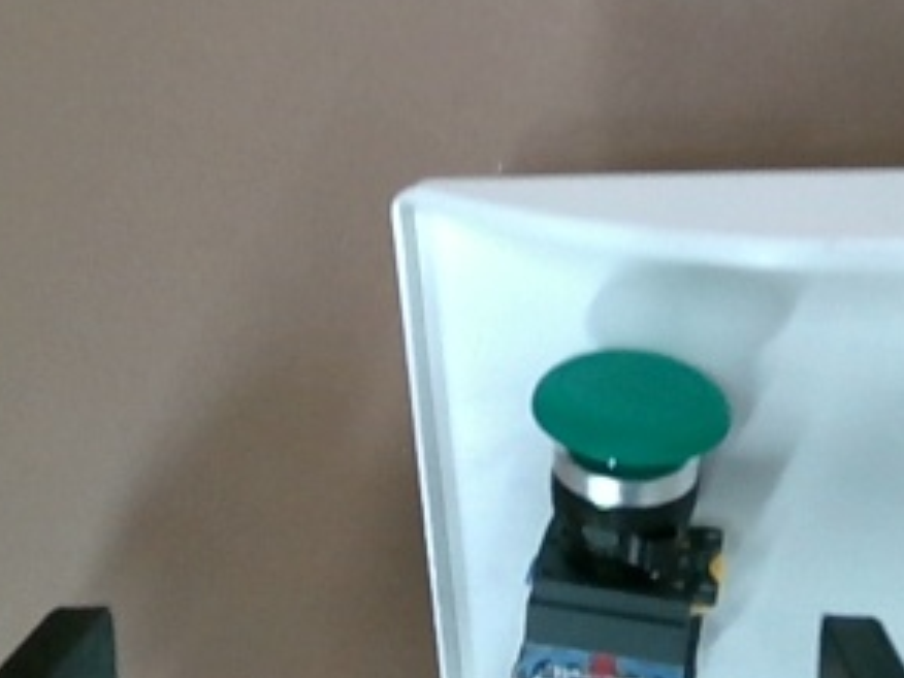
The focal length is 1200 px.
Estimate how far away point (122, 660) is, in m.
0.379
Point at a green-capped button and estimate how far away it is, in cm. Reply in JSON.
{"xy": [633, 413], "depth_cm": 23.9}
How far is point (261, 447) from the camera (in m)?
0.350
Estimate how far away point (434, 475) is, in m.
0.278
